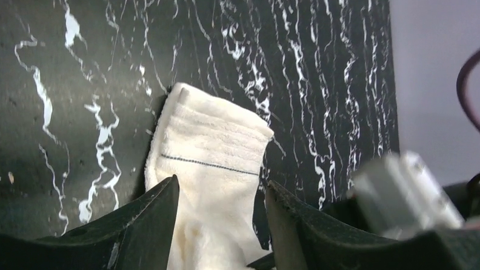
In the approach direction, what's the distance between the fingertips and the towel at (211, 136)?
a) 5 in b) 7 in
a)

Side of the towel at (211, 136) with respect to the end effector: left or right?
a) left b) right
a)

